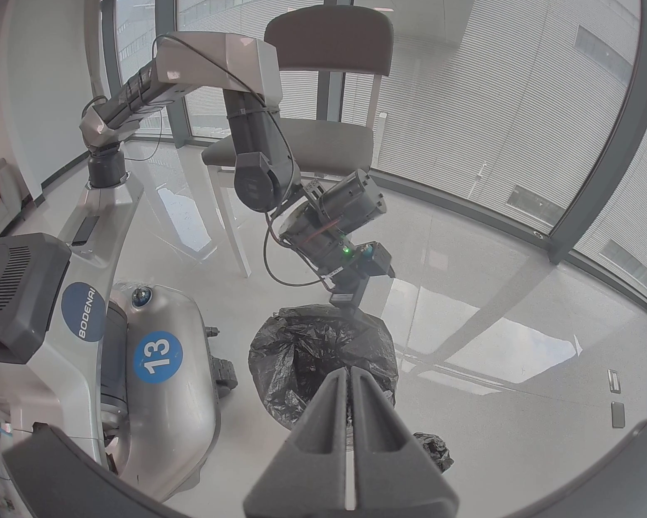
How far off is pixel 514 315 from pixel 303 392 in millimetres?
827

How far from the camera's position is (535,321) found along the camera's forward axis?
23.82 inches

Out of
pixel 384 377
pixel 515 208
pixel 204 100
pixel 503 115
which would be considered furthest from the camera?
pixel 204 100

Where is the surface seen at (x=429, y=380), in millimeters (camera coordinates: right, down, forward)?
(291, 342, 511)

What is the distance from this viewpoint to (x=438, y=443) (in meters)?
0.28

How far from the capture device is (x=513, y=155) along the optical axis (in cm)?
77.2

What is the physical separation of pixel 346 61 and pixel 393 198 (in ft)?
2.40

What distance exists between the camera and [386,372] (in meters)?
0.31

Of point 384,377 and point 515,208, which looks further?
point 515,208

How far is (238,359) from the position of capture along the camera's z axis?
0.55 meters

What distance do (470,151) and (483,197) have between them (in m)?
0.28

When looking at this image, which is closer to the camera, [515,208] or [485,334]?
[485,334]

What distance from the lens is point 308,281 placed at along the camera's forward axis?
2.428 ft

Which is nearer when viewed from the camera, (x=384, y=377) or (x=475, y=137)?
(x=384, y=377)

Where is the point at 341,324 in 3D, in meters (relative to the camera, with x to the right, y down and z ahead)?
(0.032, 0.120, 0.387)

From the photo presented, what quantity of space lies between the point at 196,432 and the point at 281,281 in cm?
53.0

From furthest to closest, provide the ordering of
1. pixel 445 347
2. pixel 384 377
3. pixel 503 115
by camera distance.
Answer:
pixel 503 115 > pixel 445 347 > pixel 384 377

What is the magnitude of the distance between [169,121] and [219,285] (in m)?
1.68

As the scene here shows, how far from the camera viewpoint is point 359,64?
481mm

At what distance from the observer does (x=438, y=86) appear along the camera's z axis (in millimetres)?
754

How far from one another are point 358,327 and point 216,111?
5.771 feet

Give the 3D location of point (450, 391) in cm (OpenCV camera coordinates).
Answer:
(34.8, 37.4, 48.4)

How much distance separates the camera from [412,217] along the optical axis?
993 mm
